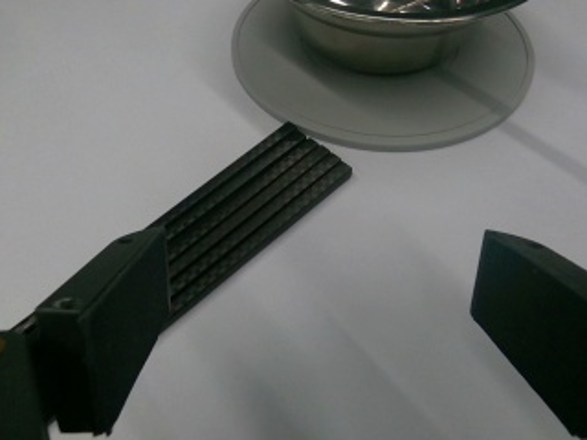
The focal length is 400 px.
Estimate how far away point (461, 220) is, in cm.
15.9
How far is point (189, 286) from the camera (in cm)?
14.3
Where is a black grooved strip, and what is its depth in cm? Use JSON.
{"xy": [232, 220], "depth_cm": 15.7}
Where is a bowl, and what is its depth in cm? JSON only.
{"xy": [378, 35], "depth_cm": 16.5}
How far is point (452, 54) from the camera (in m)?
0.20
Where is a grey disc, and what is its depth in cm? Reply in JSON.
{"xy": [420, 110], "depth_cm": 18.6}
